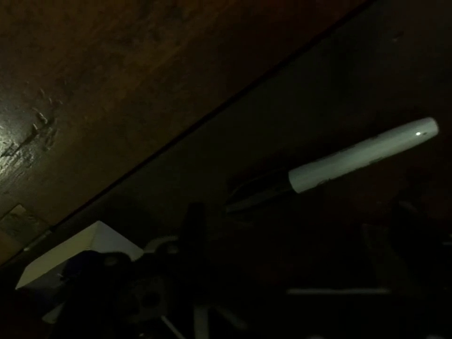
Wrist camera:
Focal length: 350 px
How long does the marker measure from end to end in cm? Format: JSON

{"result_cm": 13.8}

will need to grip the marker, how wide is it
In cm, please. Format: JSON

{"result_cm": 1.5}

How far into the scene is the marker, counting from the camera in cm? Format: JSON

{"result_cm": 20.7}

